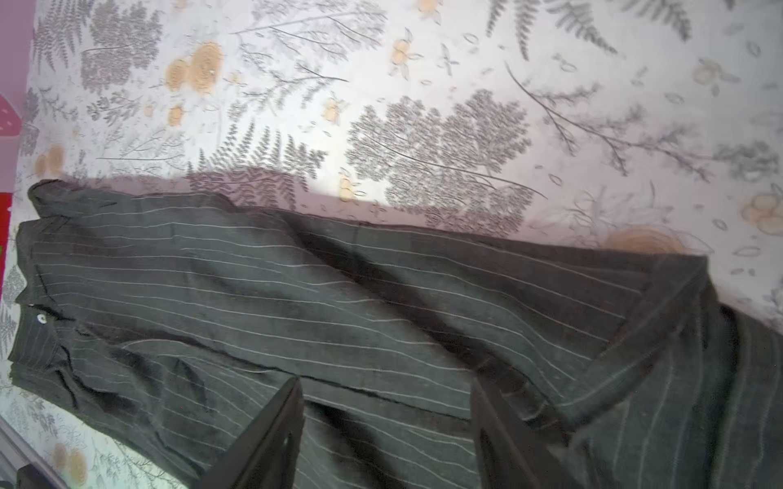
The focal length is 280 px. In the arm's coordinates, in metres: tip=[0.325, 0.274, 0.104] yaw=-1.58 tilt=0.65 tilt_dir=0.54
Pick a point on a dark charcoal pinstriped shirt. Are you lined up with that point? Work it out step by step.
Dark charcoal pinstriped shirt: pixel (197, 298)
Spot straight below the gripper: (426, 343)
Error right in the picture ≈ -0.182 m
Error up in the picture ≈ 0.015 m
Picture right, in the arm's axes = (cos(yaw), sin(yaw)) = (cos(-1.58), sin(-1.58)) = (-0.009, -1.000)
Picture up, in the arm's axes = (-sin(yaw), cos(yaw)) = (1.000, -0.009)
Move = error right × picture right + error up × picture up = -0.182 × (-0.009, -1.000) + 0.015 × (1.000, -0.009) = (0.017, 0.182) m
Goal = tip + move = (0.325, 0.274) + (0.017, 0.182) = (0.342, 0.456) m
Length of the move = √(0.017² + 0.182²) = 0.183 m
Lined up (within 0.02 m)? 0.183 ≥ 0.02, so no
